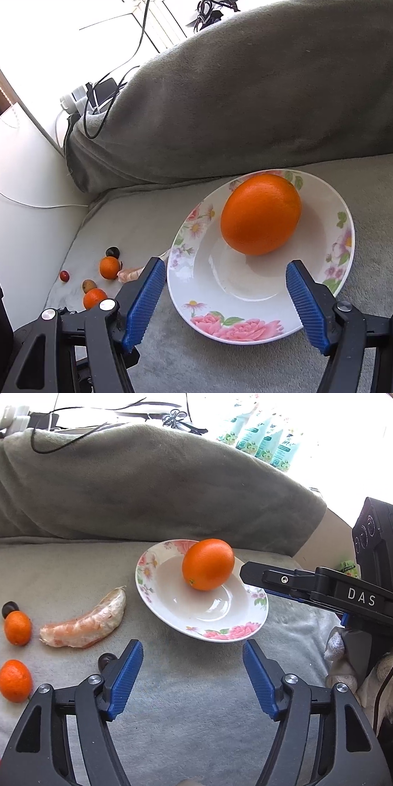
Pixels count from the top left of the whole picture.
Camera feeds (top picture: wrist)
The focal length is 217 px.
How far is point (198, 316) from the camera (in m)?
0.166
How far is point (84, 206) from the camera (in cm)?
50.3
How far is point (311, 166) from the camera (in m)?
0.254
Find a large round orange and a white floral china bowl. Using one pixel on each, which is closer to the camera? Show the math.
Large round orange: at (260, 215), depth ≈ 16.6 cm
White floral china bowl: at (233, 331), depth ≈ 14.4 cm
Depths: 14.4 < 16.6
Closer to the camera: white floral china bowl
